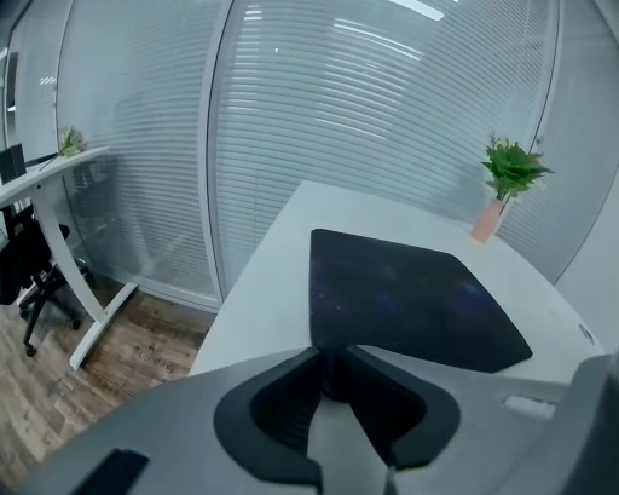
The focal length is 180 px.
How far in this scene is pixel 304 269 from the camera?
0.614 ft

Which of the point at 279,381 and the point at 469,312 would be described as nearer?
the point at 279,381

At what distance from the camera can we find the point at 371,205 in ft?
1.412

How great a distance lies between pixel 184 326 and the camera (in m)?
0.825

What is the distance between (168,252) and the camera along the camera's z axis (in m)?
0.786

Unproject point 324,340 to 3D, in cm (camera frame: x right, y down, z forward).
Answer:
(1.0, 6.8, 12.3)

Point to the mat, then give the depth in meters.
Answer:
(415,300), 0.154 meters

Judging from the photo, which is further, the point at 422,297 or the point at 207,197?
the point at 207,197

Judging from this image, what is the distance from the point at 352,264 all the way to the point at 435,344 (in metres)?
0.115

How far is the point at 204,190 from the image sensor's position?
58.7cm

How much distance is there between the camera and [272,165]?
54.4 cm

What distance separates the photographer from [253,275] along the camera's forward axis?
0.169 meters

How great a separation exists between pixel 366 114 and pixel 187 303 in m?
1.184

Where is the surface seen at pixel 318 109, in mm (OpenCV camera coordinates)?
(15, -388, 446)

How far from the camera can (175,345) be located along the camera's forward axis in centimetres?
73.4

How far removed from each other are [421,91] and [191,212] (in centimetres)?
87.7

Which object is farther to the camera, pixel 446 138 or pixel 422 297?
pixel 446 138

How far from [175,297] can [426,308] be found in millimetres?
1194
